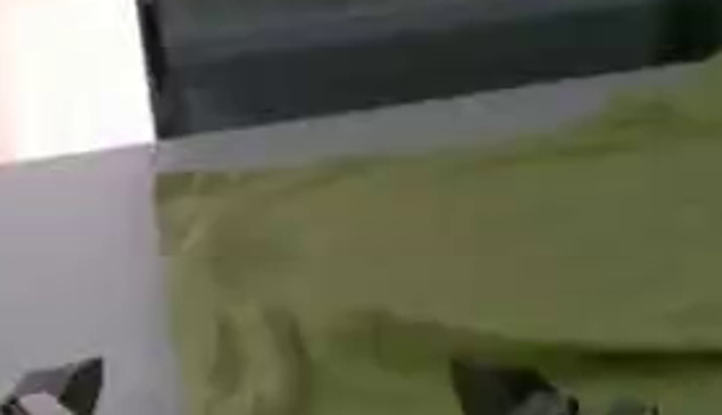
(1) Compared with the point at <337, 304>, is the point at <613, 22> farther from the camera?
1: No
2: Yes
Solution: 2: Yes
(2) What depth does the camera see the T-shirt at pixel <642, 262> at?
1: 7.9 inches
2: 15.2 inches
Solution: 2: 15.2 inches
(3) What is the distance between the camera and the point at <376, 369>?
1: 12.7 inches
2: 18.3 inches
3: 8.8 inches
4: 6.1 inches
Solution: 1: 12.7 inches
(4) Find the distance between the point at <493, 45> and the camera.
1: 33.2 inches
2: 111.9 inches
3: 18.1 inches
4: 60.9 inches
Solution: 4: 60.9 inches
(5) Find the distance between the point at <155, 319> and the camera.
1: 8.1 inches
2: 14.1 inches
Solution: 2: 14.1 inches
